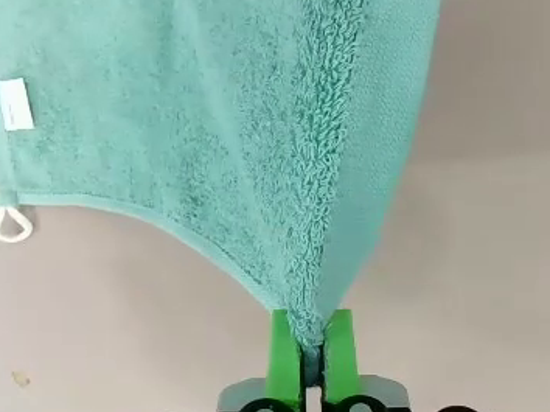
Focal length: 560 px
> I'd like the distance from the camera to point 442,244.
28.9 centimetres
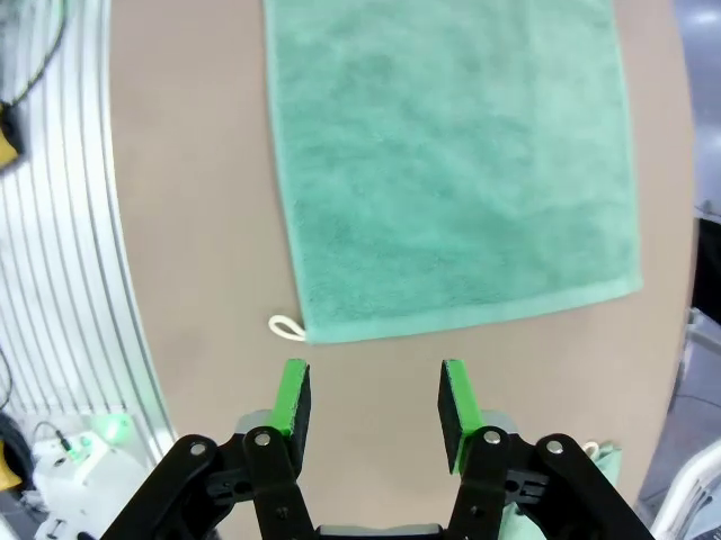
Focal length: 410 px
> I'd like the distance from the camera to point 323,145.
30.2 centimetres
